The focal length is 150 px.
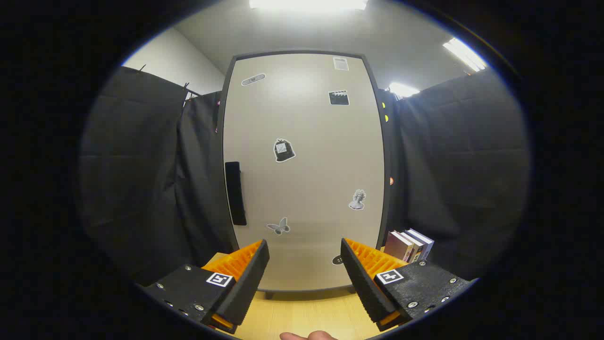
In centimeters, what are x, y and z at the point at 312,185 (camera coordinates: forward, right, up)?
(30.7, 1.3, -2.2)

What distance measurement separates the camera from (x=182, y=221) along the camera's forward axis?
0.906m

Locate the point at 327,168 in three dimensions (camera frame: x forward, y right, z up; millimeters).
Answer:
(306, 43, 17)

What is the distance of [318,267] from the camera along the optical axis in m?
0.326

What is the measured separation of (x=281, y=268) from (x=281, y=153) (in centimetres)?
31.7

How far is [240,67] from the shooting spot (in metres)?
0.267

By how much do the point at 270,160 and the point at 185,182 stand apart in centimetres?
108.6

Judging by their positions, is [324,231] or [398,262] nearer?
[398,262]

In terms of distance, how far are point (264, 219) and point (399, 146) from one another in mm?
1049

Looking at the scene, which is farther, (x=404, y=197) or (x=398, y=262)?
(x=404, y=197)

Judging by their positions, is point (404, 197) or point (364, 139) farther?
point (404, 197)

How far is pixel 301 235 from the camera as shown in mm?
315

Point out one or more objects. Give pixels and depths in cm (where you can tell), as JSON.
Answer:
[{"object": "wooden table", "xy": [302, 316]}, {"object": "dark vertical handle", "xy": [235, 192], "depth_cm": 27.8}, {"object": "butterfly", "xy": [278, 226], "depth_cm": 31.0}]

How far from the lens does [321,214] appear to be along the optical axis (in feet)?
1.029

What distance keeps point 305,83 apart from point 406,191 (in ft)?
3.286

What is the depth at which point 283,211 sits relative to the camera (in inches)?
12.14

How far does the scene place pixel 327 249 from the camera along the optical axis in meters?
0.322

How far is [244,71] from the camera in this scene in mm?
270
